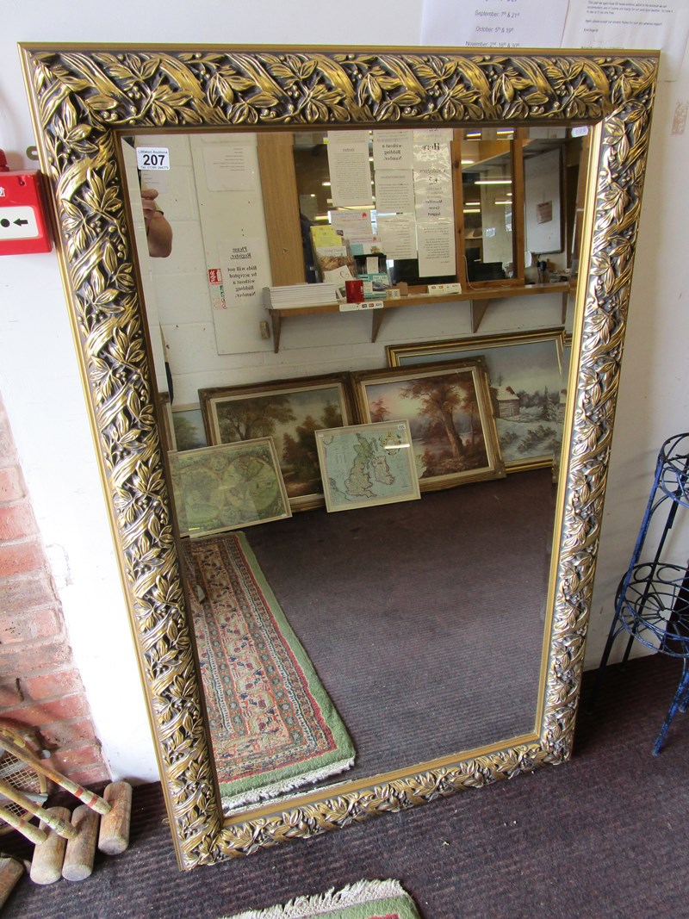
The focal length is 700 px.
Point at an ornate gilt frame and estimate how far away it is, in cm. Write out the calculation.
Location: (126, 374)
Endpoints: (313, 832), (330, 49)
Size in the image = sqrt((330 - 313)^2 + (832 - 49)^2) = 783 px
True size ≈ 113.0 cm
Depth = focal length * true size / size in the image = 700 * 113.0 / 783 = 101.0 cm
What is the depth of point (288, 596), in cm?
124.2
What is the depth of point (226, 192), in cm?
99.0
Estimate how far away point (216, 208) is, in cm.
98.9
